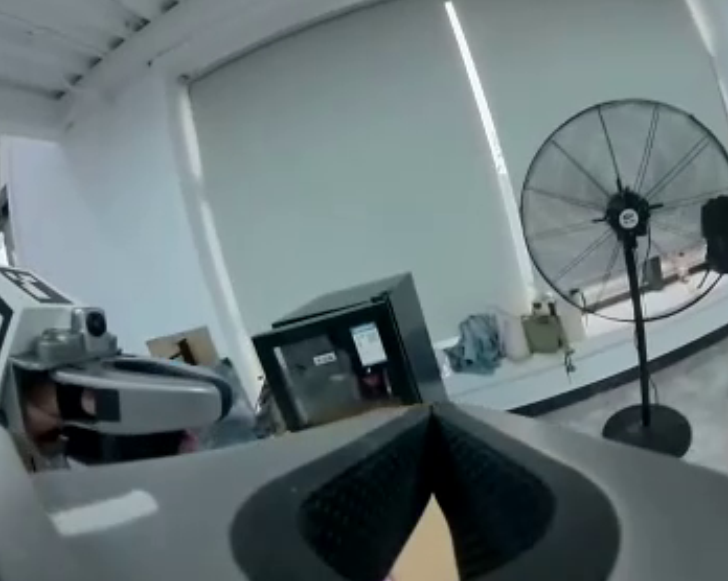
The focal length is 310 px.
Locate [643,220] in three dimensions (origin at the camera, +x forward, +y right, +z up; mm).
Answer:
(771, 919, 213)

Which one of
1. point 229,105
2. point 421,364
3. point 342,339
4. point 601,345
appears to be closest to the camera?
point 342,339

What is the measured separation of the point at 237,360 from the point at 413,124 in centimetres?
168.6

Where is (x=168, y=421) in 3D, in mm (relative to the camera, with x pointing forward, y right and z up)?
(171, -114, -76)

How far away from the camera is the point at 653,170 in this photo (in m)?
0.693

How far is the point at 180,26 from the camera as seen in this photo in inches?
54.82

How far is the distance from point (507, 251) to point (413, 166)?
27.56 inches

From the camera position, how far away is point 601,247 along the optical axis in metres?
0.921

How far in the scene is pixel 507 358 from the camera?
1520 mm

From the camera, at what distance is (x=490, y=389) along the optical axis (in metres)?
1.566

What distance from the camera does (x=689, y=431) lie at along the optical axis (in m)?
0.875

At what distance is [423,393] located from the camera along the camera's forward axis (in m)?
0.891

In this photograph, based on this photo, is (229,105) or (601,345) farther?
(229,105)

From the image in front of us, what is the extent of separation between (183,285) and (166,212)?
0.441 metres

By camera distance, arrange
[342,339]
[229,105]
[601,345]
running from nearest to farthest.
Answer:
[342,339] < [601,345] < [229,105]

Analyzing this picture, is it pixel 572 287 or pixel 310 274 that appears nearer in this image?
pixel 572 287

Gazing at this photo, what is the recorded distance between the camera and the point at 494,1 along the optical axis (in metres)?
1.230

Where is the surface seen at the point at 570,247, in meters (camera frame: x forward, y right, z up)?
(0.969, 0.737, 0.142)

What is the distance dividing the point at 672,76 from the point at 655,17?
423 mm

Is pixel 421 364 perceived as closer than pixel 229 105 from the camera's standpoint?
Yes

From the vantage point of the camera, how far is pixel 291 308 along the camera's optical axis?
1.916 m

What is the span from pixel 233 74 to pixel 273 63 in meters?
0.286

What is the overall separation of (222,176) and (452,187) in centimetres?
138.4
